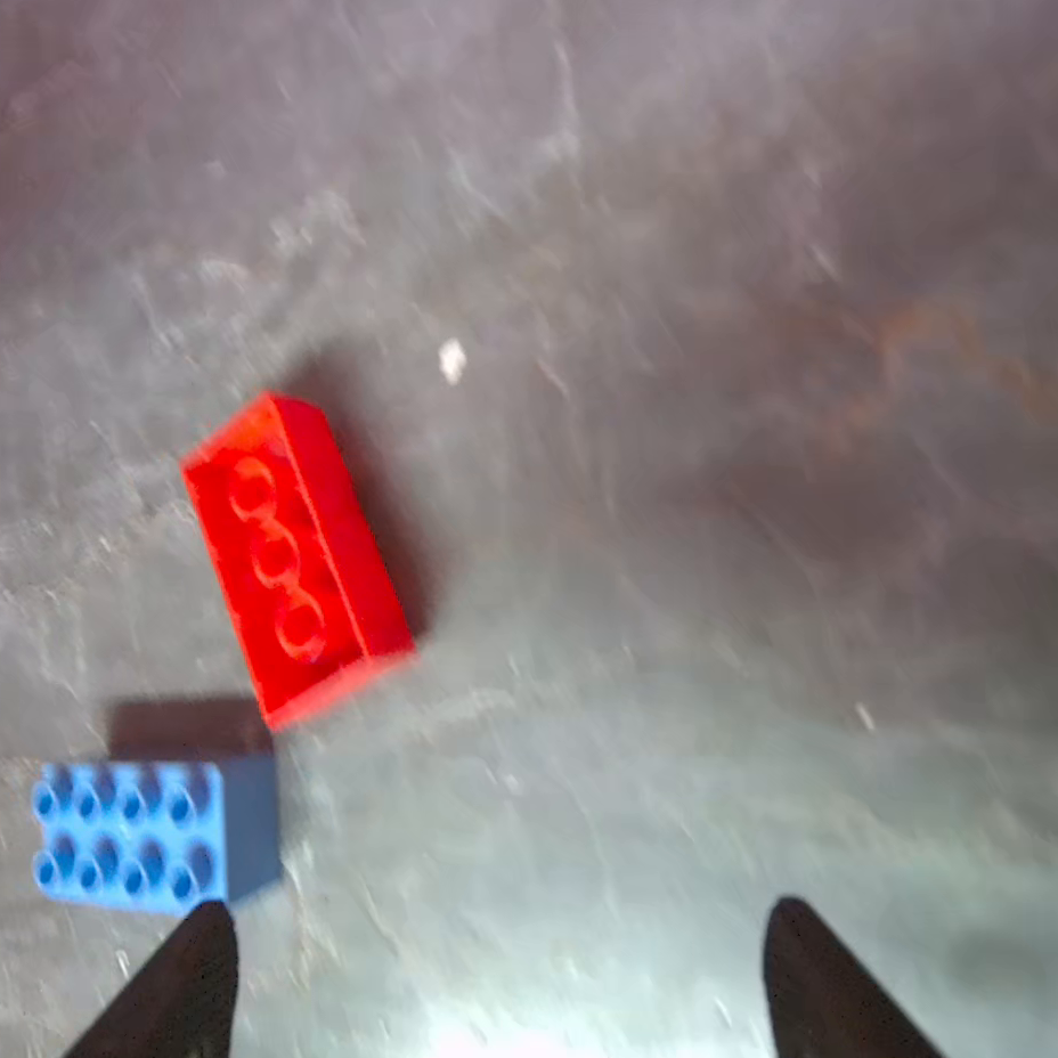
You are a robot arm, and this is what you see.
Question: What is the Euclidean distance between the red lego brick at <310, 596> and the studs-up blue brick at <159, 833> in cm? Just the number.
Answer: 7.2

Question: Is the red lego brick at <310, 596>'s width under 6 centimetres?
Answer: Yes.

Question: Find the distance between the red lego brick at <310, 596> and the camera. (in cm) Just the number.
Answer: 16.9

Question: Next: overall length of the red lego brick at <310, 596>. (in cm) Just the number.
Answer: 6.5

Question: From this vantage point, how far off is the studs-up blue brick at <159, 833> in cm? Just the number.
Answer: 18.7

